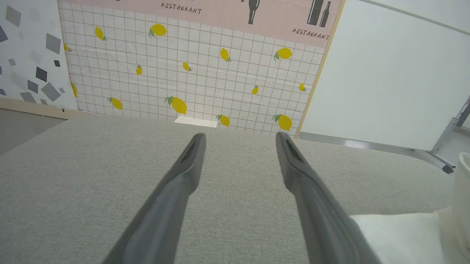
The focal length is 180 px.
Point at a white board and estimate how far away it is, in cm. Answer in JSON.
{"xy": [392, 92], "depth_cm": 110.8}
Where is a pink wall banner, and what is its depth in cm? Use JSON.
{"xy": [292, 20], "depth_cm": 80.3}
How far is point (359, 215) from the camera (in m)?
0.289
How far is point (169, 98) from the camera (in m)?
0.980
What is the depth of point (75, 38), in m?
0.845
